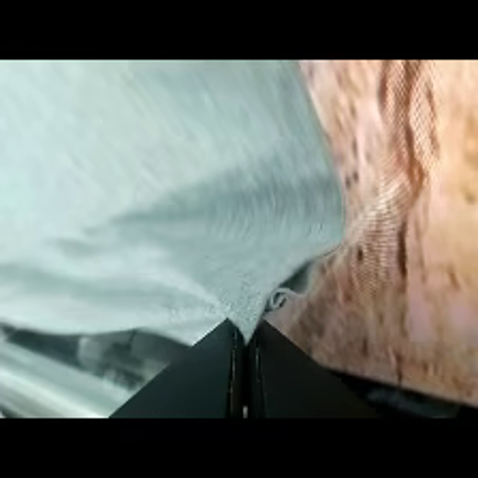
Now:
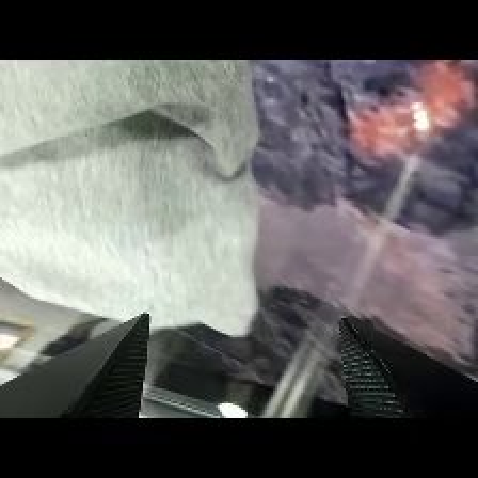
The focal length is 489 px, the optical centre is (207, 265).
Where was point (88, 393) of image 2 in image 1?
on the gripper
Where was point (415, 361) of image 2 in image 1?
on the gripper
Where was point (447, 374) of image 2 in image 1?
on the gripper
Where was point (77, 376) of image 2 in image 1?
on the gripper
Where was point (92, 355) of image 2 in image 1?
on the gripper
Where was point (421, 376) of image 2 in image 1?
on the gripper
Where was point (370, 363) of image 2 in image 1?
on the gripper
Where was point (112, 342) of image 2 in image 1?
on the gripper
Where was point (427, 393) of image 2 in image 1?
on the gripper
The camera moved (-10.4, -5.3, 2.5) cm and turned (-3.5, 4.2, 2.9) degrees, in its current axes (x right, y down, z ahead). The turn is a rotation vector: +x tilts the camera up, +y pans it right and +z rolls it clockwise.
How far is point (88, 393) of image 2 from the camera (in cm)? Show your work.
In image 1: it moves with the camera, so can't triangulate
Depth by eye ~ 12.7 cm
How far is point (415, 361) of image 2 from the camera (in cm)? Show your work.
In image 1: it moves with the camera, so can't triangulate
Depth by eye ~ 13.4 cm
